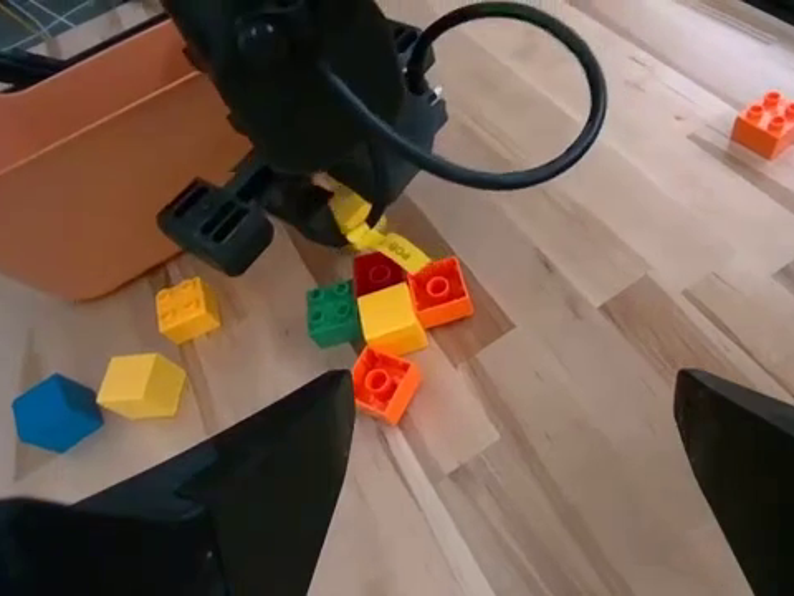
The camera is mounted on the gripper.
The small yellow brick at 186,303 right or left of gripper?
left
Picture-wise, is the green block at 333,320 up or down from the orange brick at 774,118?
down
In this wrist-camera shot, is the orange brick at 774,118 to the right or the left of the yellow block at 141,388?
right
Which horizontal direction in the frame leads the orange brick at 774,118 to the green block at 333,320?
left
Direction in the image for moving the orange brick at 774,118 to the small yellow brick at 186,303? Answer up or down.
down
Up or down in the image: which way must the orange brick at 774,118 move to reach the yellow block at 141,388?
down
